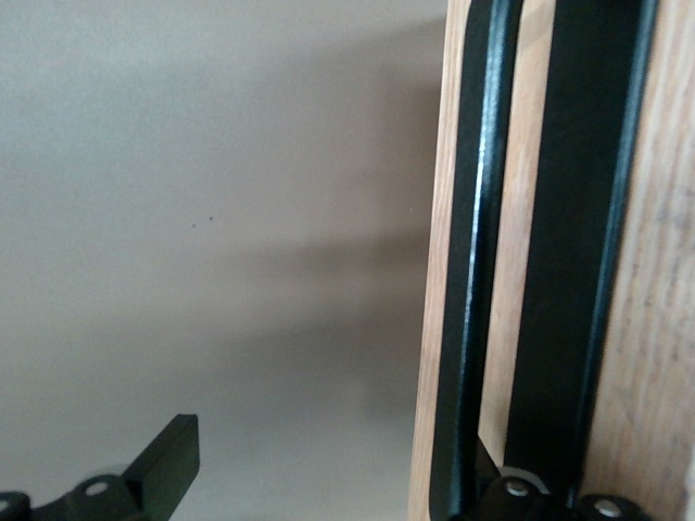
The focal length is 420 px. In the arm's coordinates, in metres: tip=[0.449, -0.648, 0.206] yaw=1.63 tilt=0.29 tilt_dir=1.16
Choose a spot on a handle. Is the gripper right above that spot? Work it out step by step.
Handle: pixel (472, 272)
Where the gripper would land: (273, 263)
Offset right in the picture ≈ 0.030 m
Offset up in the picture ≈ 0.065 m (measured in the arm's xy plane; from this camera angle, the point appears below the landing spot)
Picture right, in the arm's axes = (cos(yaw), sin(yaw)) = (cos(1.63), sin(1.63)) = (-0.059, 0.998)
Picture up, in the arm's axes = (-sin(yaw), cos(yaw)) = (-0.998, -0.059)
Move = offset right · picture right + offset up · picture up = 0.030 · (-0.059, 0.998) + 0.065 · (-0.998, -0.059) = (-0.067, 0.026) m
Goal = tip + move = (0.449, -0.648) + (-0.067, 0.026) = (0.382, -0.622) m
Distance to move = √((-0.067)² + 0.026²) = 0.072 m
Lined up (within 0.02 m)? 0.072 ≥ 0.02, so no
